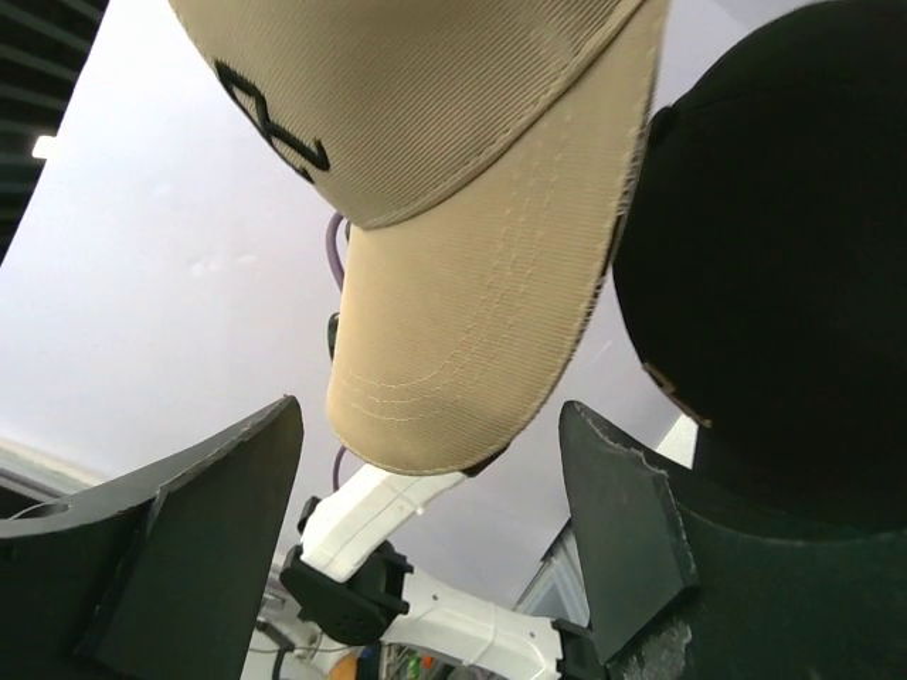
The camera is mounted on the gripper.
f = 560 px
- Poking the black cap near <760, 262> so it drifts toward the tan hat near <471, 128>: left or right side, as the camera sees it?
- right
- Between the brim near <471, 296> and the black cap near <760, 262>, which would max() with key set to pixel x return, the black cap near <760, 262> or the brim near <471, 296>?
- the black cap
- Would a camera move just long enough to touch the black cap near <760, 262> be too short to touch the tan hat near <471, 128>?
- no
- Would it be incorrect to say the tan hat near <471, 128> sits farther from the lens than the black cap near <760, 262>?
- yes
